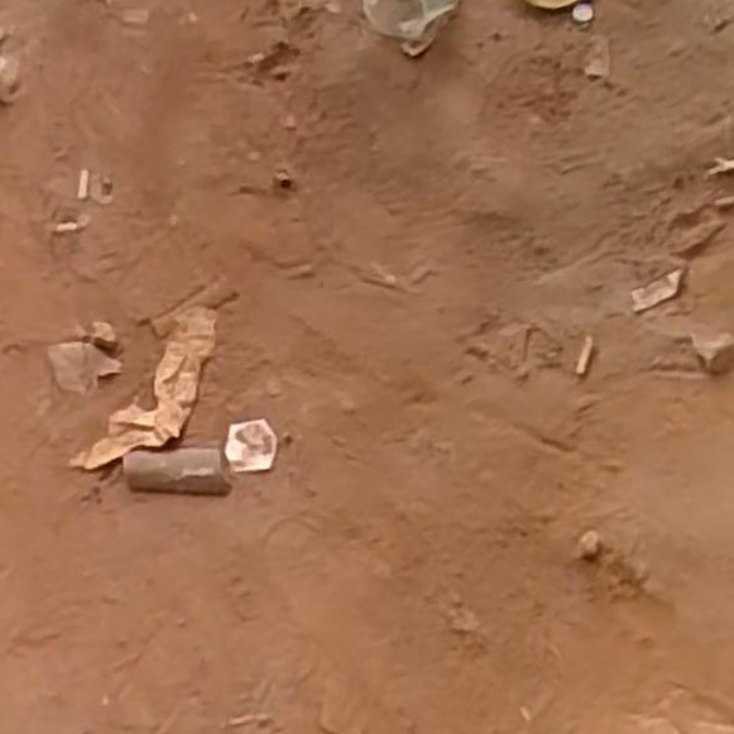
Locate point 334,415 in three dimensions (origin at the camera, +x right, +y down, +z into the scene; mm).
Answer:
(-35, 52, 1100)

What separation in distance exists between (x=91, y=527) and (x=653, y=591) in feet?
1.912

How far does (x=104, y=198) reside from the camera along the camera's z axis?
1275 mm

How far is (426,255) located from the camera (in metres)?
1.164

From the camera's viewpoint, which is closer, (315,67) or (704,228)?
(704,228)

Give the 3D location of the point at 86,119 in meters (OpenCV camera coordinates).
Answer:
(-0.381, -0.337, 1.375)

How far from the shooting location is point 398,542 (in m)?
1.030

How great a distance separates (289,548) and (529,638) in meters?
0.256

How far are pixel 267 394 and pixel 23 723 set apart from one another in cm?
40.1

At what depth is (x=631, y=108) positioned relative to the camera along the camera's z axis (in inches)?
48.04

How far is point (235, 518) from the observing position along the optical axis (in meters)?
1.068

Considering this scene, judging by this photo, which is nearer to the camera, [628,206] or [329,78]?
[628,206]

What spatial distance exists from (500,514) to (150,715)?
1.279 ft

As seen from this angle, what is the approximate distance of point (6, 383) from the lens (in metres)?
1.175

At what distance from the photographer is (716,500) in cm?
101.7

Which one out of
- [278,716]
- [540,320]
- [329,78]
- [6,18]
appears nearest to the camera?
[278,716]

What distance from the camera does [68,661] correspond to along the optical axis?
1.034 metres

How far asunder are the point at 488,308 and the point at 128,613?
1.635 feet

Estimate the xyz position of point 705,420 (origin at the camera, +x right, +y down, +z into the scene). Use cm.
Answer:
(35.6, 5.6, 104.9)

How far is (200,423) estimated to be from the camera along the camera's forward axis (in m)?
1.126

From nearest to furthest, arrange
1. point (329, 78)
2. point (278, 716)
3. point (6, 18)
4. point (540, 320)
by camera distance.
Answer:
point (278, 716) < point (540, 320) < point (329, 78) < point (6, 18)

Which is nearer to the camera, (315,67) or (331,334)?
(331,334)

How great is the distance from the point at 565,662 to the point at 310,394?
38.4 centimetres
